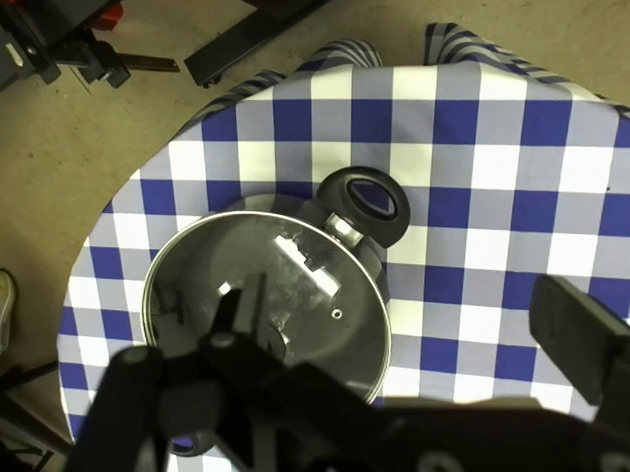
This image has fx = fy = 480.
Question: Camera distance of the spot at pixel (572, 406) (centimeters)? Leave out the unit.
Answer: 54.2

Question: Please determine whether the spot at pixel (609, 429) is closer to the camera than the spot at pixel (297, 29).
Answer: Yes

Question: Camera-to-spot at pixel (6, 421) range (centimeters)? Leave out the unit.
Answer: 169.4

Question: Looking at this photo, what's the depth of the spot at pixel (524, 435) (centimeters)? Leave out the unit.
Answer: 9.0

Question: Estimate the camera's range to the spot at pixel (539, 228). I need it in centimeters. Leave out the unit.
Answer: 48.6

Question: Determine the distance from the spot at pixel (572, 406) to the spot at pixel (524, 435). I need it in centimeters. Leave out the unit.
Answer: 53.8

